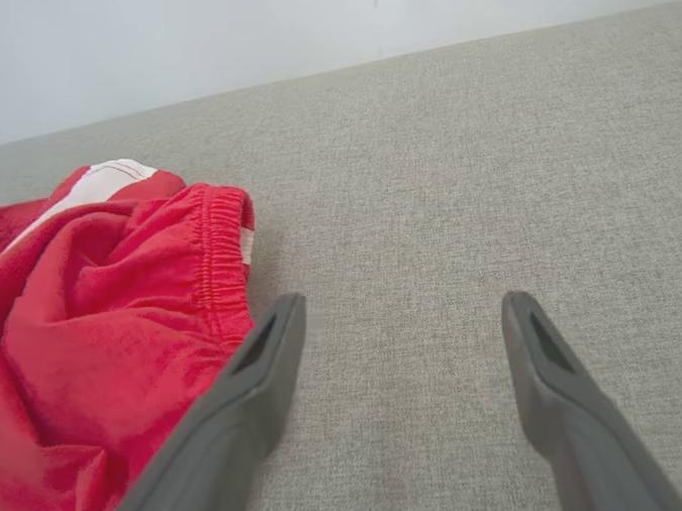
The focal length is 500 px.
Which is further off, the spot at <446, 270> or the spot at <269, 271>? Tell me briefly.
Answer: The spot at <269, 271> lies farther out.
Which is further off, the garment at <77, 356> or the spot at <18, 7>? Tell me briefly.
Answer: The spot at <18, 7> lies farther out.
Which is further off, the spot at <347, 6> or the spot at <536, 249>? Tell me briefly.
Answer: The spot at <347, 6> lies farther out.
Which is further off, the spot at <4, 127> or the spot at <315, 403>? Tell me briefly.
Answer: The spot at <4, 127> lies farther out.
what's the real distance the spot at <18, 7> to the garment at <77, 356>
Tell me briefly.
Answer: It comes to 565 mm.
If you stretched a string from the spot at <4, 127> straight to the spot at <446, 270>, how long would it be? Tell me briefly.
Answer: About 697 mm, straight-line.
